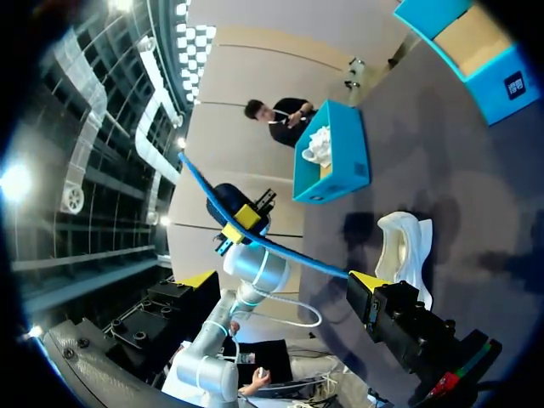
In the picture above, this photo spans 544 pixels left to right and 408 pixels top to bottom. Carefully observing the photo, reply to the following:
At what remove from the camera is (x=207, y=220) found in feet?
5.41

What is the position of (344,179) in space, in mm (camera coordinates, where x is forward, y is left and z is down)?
(506, -180, -87)

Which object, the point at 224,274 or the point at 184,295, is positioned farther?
the point at 224,274

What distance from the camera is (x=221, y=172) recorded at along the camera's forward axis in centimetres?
188.0

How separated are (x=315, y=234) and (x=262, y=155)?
1361 millimetres

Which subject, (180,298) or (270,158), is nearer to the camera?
(180,298)

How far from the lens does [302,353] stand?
0.94 m

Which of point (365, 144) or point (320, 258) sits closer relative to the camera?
point (365, 144)

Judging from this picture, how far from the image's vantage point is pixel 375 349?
1.115 feet

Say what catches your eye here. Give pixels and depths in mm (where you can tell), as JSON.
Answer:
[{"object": "shoe", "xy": [406, 246], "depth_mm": 266}, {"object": "insole", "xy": [255, 240]}]

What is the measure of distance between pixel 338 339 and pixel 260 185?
167.2cm

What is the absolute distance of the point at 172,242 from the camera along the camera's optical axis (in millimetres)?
1573

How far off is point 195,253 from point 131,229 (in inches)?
168.03

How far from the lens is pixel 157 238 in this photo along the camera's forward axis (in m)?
4.98

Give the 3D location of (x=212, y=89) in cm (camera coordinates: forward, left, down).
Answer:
(162.3, 83.7, -138.9)

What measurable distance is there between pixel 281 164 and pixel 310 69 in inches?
52.14

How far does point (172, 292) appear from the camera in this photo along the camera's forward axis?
66 mm

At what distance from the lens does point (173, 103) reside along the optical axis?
404.1 centimetres
